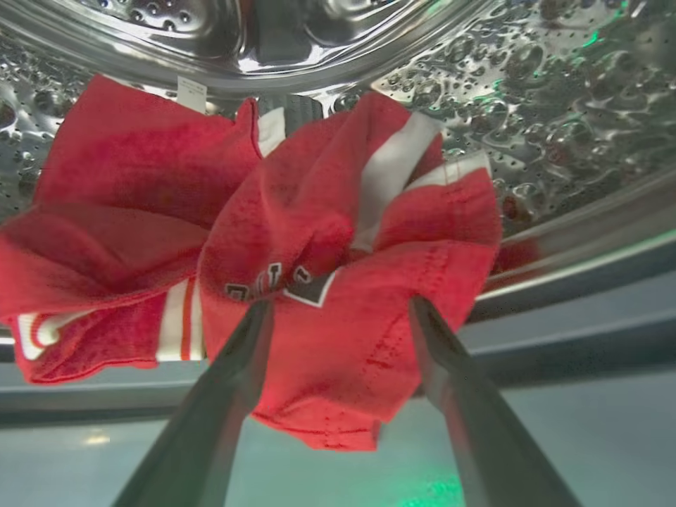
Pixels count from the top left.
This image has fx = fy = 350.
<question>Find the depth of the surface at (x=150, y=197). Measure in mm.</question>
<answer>Roughly 255 millimeters.</answer>
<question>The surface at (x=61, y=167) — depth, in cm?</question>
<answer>I'd estimate 24.0 centimeters.</answer>
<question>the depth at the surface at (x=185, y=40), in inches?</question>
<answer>Approximately 11.3 inches.</answer>
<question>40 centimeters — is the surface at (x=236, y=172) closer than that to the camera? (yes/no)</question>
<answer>Yes</answer>
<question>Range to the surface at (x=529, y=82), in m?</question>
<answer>Around 0.263 meters.</answer>
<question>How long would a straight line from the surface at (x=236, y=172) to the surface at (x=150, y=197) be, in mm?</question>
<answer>Looks like 66 millimeters.</answer>
